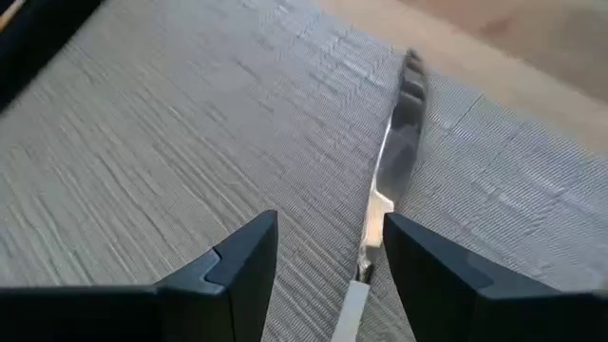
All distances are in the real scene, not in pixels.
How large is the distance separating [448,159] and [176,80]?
194 mm

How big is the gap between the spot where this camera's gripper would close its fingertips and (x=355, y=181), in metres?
0.071

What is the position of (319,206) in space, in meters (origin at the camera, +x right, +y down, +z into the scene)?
(0.009, 0.020, 0.177)

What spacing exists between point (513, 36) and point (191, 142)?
20.9cm

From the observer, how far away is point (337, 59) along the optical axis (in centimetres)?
20.3

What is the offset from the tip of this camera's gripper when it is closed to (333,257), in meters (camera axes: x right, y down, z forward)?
(0.006, 0.027, 0.056)

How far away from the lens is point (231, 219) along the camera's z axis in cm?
18.4

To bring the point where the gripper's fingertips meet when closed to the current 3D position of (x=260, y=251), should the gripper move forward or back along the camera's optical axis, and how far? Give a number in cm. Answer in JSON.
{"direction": "back", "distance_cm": 3.2}

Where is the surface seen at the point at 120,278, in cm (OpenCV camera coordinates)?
(-11.3, 6.5, 18.8)

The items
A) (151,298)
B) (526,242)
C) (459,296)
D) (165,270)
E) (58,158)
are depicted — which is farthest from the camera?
(58,158)

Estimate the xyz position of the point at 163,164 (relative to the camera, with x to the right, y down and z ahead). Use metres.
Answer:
(-0.094, -0.005, 0.206)

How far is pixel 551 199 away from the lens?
0.485 feet

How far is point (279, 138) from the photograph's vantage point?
0.641 feet

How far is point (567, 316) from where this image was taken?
0.041 meters

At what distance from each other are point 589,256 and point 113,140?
288 millimetres

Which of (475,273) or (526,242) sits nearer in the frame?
(475,273)

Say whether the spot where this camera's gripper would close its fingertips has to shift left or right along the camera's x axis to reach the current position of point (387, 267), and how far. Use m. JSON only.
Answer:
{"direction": "right", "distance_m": 0.032}

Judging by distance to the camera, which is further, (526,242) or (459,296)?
(526,242)

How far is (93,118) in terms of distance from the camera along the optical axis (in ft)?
0.774

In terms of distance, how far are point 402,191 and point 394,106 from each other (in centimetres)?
5.0

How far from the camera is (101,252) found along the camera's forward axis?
0.646ft

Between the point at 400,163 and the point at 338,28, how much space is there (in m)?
0.109

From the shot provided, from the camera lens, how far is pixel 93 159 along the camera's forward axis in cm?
22.3

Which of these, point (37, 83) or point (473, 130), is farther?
point (37, 83)

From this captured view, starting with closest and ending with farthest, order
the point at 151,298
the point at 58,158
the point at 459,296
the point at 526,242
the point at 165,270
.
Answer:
the point at 151,298, the point at 459,296, the point at 526,242, the point at 165,270, the point at 58,158

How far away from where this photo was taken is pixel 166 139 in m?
0.213

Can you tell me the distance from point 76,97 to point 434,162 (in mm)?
275
